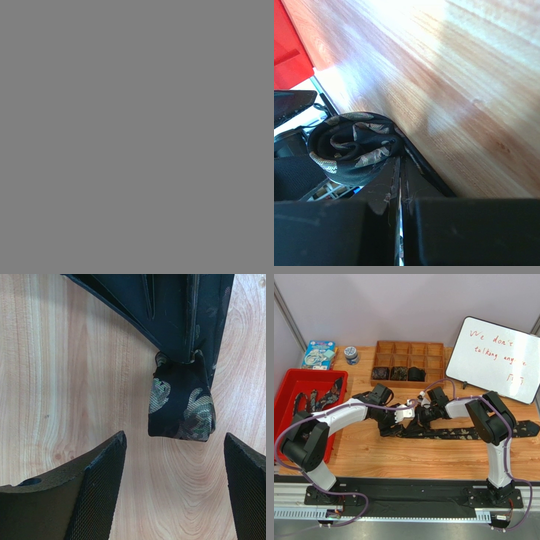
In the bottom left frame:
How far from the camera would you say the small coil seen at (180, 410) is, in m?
0.126 m
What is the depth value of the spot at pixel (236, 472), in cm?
11.2 cm
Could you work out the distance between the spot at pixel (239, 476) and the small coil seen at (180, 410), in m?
0.044 m
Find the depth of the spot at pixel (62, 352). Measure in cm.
18.0 cm
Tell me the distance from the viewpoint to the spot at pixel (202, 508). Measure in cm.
19.7 cm
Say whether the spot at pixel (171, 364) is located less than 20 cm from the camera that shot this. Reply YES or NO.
YES
